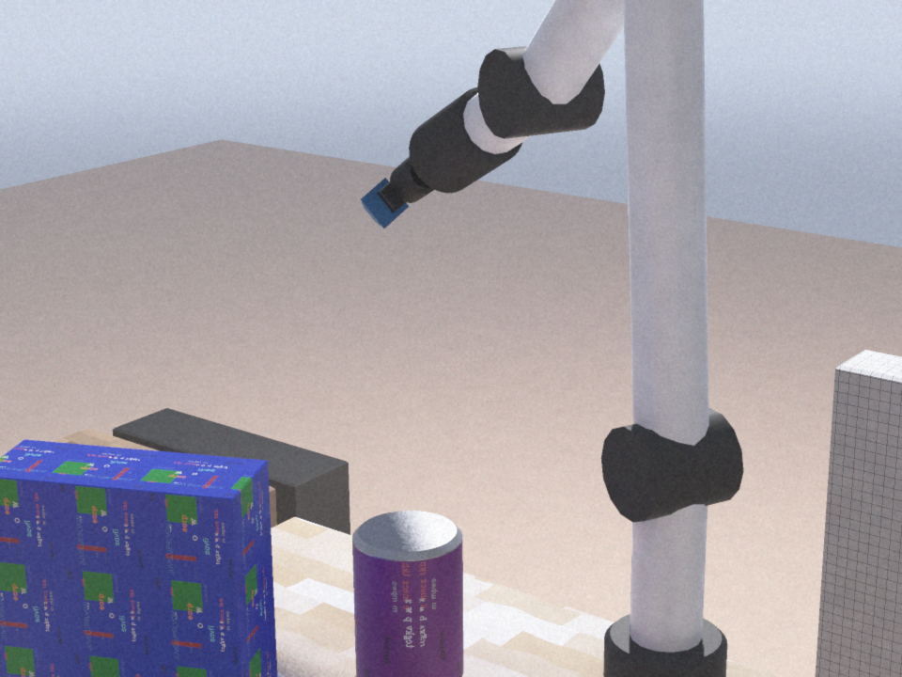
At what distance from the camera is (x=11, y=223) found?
582.6cm

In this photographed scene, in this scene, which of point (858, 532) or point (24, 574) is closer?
point (24, 574)

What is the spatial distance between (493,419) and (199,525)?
302.0 centimetres

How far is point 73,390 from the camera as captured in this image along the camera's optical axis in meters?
4.183

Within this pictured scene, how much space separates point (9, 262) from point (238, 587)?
14.985 feet

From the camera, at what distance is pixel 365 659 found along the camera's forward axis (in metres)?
1.130

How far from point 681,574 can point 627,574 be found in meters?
2.101

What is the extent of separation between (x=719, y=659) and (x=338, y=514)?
2.127 m

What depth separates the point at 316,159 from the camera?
22.308ft

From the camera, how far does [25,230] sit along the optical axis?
5723 millimetres

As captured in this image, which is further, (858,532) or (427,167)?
(858,532)

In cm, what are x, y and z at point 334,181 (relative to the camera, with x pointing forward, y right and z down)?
(640.3, -44.5, -59.5)

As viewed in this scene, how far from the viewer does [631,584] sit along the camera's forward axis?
1.130 m

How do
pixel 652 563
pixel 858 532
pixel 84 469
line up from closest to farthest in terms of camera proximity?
pixel 84 469 < pixel 652 563 < pixel 858 532

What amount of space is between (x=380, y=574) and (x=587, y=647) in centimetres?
18.6

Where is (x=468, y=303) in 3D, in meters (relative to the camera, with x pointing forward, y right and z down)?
(4.870, 0.050, -0.102)

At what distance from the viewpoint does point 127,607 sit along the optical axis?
0.984 meters

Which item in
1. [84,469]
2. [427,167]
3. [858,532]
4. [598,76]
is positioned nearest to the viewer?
[84,469]

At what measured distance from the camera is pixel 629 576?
10.391ft

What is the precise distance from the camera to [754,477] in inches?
142.55

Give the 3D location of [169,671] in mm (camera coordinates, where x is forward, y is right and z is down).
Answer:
(991, -166, 196)

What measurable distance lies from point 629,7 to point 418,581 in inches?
15.35
